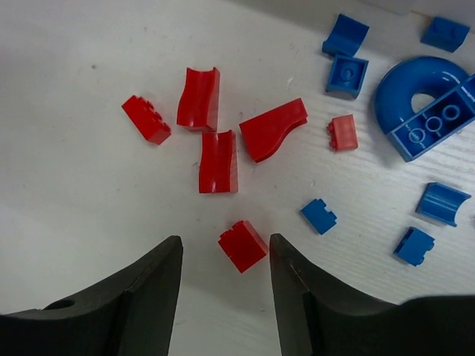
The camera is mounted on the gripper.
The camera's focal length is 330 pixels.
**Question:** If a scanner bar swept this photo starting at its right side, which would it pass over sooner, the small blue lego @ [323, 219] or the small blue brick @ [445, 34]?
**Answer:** the small blue brick

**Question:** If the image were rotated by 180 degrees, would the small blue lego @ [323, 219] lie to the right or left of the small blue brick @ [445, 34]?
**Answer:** right

